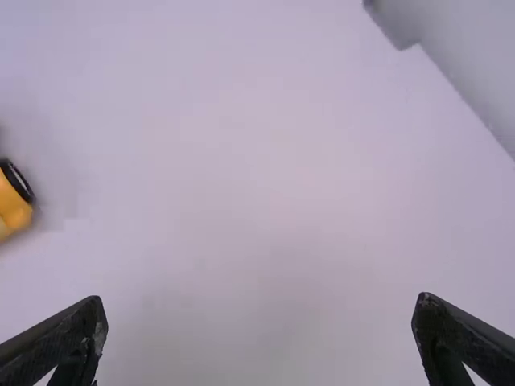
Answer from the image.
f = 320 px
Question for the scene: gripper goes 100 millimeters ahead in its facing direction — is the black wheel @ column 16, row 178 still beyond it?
no
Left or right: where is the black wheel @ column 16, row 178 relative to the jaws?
left
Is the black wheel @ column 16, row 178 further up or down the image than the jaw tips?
up
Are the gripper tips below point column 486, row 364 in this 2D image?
no
